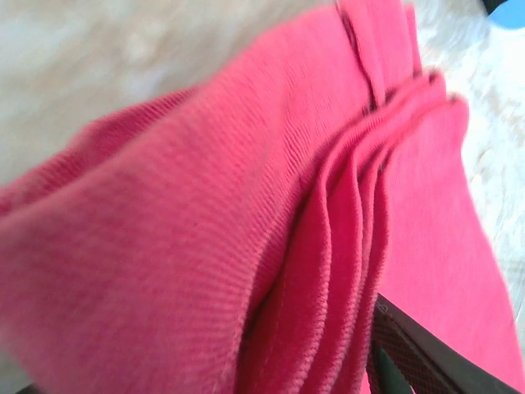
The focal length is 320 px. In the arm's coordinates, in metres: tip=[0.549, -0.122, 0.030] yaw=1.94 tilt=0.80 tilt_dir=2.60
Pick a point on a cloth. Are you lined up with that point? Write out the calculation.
Cloth: at (274, 213)
Where the gripper would land if lowered straight down: (266, 310)
Offset right in the image ≈ 0.005 m
Offset up in the image ≈ 0.029 m
Image right, in the arm's axes = (cos(yaw), sin(yaw)) = (cos(1.94), sin(1.94)) = (-0.361, 0.933)
Image up, in the arm's axes = (-sin(yaw), cos(yaw)) = (-0.933, -0.361)
Move = offset right · image right + offset up · image up = 0.005 · (-0.361, 0.933) + 0.029 · (-0.933, -0.361) = (-0.029, -0.006) m
New position = tip + move = (0.549, -0.122) + (-0.029, -0.006) = (0.520, -0.128) m
Length of the move = √((-0.029)² + (-0.006)²) = 0.030 m
Lined up (within 0.02 m)? 0.030 ≥ 0.02, so no
